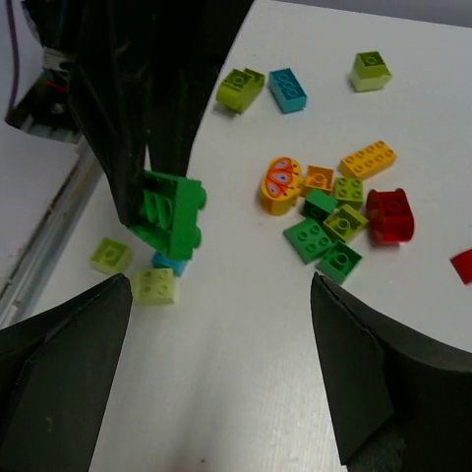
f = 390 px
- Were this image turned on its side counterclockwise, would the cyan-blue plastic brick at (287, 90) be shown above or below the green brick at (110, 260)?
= above
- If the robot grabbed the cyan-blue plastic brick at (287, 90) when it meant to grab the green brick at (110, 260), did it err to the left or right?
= right
